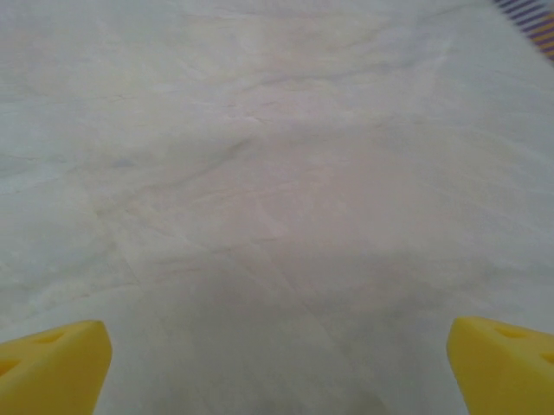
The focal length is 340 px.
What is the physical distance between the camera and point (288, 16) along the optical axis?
293mm

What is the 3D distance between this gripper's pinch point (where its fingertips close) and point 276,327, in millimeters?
60

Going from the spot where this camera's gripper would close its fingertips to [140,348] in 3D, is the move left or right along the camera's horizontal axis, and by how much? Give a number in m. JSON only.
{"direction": "left", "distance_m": 0.058}

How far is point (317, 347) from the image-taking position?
0.480 feet

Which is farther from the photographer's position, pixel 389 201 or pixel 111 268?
pixel 389 201

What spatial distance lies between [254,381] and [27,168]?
0.174 m

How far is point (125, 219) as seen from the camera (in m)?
0.178

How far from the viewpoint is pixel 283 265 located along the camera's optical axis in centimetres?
16.6

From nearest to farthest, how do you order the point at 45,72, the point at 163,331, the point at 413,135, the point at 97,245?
the point at 163,331
the point at 97,245
the point at 413,135
the point at 45,72

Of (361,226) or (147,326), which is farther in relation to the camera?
(361,226)

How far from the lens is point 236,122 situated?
220 millimetres

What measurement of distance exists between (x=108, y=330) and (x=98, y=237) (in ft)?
0.160

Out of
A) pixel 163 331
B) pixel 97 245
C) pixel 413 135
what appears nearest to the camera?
pixel 163 331

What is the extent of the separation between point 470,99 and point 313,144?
12.4 centimetres

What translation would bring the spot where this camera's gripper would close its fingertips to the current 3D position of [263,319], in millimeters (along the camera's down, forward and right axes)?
(15, 59, -6)

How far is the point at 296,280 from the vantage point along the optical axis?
0.533ft

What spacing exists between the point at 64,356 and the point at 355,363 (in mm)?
111

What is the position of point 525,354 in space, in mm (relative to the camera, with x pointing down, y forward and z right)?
(29, 68, 51)

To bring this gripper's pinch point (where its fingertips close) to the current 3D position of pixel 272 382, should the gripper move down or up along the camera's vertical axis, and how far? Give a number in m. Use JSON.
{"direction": "down", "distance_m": 0.036}

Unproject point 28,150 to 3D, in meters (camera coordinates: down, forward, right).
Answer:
(-0.035, 0.202, -0.146)

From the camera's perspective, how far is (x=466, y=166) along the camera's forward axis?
206mm

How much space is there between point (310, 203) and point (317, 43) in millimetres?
156

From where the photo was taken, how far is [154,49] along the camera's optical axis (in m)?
0.261

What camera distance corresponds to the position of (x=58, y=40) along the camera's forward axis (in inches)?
10.42

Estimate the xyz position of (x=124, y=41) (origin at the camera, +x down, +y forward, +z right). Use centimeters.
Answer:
(-13.3, 26.6, -11.8)

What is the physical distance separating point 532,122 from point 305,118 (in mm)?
156

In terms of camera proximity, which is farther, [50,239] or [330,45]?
[330,45]
